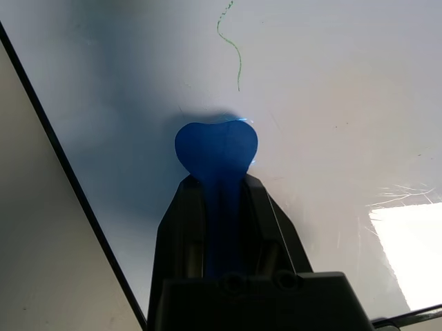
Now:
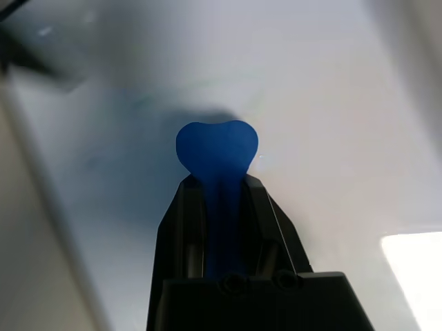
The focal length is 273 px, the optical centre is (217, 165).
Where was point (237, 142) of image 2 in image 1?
moved
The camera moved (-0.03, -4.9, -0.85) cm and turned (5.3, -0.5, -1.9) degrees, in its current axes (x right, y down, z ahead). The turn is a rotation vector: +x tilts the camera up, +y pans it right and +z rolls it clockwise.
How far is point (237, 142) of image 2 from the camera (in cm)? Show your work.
Same point in image 1: it moved, so can't triangulate
Depth by eye ≈ 12.5 cm
